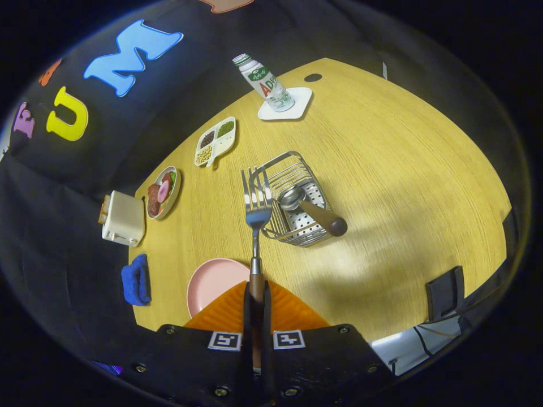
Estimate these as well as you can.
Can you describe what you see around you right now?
A fork is held out over a light wooden table, with a wire basket holding utensils in the middle. Around it are a pink plate, a divided tray of small foods, an oval dish of food, a white toaster, a blue cloth and a bottle on a white coaster. Dark fabric with large colorful letters surrounds the table.
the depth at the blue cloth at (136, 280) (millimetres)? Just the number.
409
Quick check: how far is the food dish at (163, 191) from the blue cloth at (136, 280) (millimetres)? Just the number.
339
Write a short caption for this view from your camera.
A fork held over a wooden table set with food dishes, a pink plate and a wire utensil basket.
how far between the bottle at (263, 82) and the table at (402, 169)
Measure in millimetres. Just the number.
325
